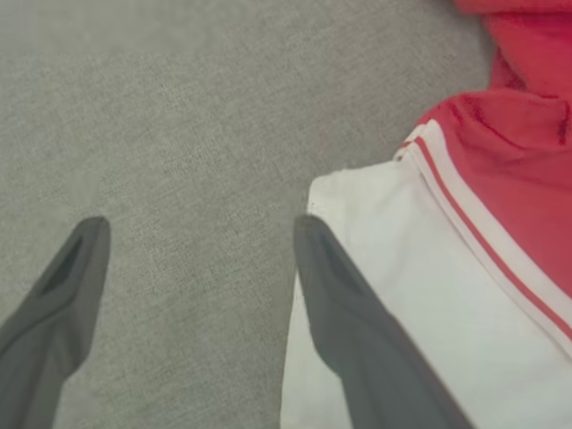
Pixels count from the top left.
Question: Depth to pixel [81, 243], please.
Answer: Roughly 9.2 centimeters.

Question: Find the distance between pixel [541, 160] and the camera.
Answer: Roughly 22.9 centimeters.

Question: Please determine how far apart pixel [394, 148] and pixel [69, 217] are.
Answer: Roughly 17.5 centimeters.

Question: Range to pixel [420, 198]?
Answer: Roughly 22.4 centimeters.

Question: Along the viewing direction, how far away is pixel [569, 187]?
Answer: Roughly 22.7 centimeters.

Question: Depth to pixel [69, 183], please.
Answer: Roughly 25.0 centimeters.

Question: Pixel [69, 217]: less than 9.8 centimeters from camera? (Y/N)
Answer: N.

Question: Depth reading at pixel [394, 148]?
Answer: Roughly 24.2 centimeters.

